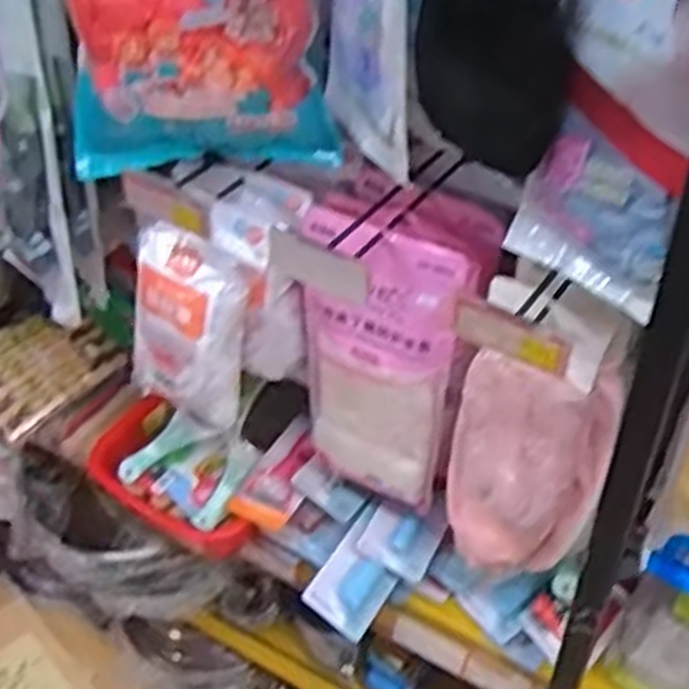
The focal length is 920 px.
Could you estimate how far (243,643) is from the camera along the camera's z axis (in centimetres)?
139.1

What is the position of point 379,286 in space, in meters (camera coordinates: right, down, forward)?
(0.035, -0.056, 0.884)

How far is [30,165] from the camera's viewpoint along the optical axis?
91.2 centimetres

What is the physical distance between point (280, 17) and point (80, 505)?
86.5 centimetres

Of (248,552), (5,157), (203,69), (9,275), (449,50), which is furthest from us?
(9,275)

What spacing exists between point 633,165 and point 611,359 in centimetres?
22.3

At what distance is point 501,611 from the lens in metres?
1.060

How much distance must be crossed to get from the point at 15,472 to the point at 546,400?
0.913 meters

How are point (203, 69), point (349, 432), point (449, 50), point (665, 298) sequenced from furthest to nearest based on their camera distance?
point (349, 432)
point (203, 69)
point (449, 50)
point (665, 298)

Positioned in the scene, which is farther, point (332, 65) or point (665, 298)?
point (332, 65)

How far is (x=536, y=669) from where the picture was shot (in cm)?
103.5

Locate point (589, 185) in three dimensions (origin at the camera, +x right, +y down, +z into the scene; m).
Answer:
(0.186, -0.121, 0.681)

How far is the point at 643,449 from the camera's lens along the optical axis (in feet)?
2.363

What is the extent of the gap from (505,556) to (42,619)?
96.7 cm

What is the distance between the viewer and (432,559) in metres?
1.083

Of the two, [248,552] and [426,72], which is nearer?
[426,72]

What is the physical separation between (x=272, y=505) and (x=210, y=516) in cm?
7.2

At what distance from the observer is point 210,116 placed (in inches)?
32.39

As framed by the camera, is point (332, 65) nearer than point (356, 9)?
No

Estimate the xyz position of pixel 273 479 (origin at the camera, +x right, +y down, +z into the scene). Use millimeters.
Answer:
(-81, 159, 1116)

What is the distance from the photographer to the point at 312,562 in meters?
1.118

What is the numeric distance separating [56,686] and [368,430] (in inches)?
33.59

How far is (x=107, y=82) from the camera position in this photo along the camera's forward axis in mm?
815
